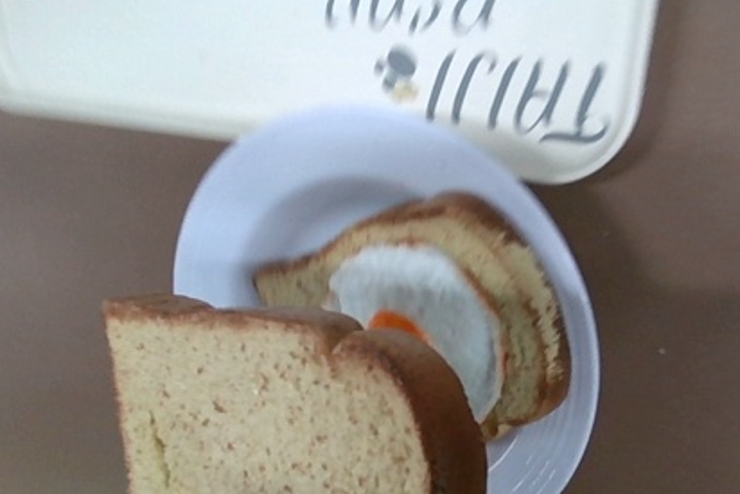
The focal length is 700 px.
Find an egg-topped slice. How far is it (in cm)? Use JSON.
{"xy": [419, 311], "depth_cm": 27.6}
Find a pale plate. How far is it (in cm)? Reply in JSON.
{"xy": [550, 444], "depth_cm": 30.0}
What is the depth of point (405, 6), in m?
0.296
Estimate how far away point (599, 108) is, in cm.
27.7
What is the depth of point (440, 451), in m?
0.152
